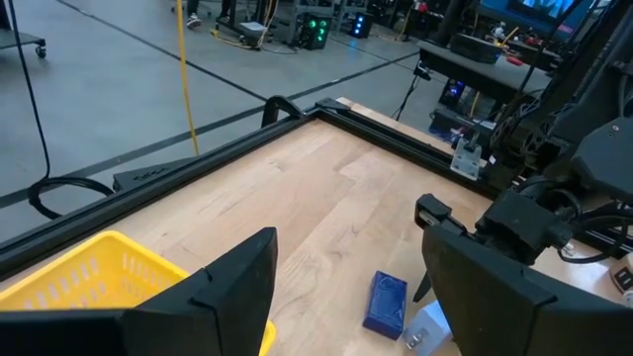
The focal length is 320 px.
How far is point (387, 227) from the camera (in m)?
0.43
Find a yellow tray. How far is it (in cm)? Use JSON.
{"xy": [111, 273], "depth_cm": 24.9}
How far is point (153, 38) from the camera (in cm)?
328.7
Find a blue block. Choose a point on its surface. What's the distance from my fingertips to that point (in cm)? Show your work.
Where the fingertips would meet: pixel (348, 237), depth: about 11.0 cm
Blue block: pixel (383, 320), depth: about 29.1 cm
Ahead = object depth - fingertip depth = 29.1 - 11.0 = 18.1 cm
Right of the fingertips: about 4.8 cm
Down from the fingertips: about 10.8 cm
Total distance = sqrt(ahead^2 + right^2 + down^2) = sqrt(18.1^2 + 4.8^2 + 10.8^2) = 21.6 cm
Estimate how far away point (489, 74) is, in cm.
87.6
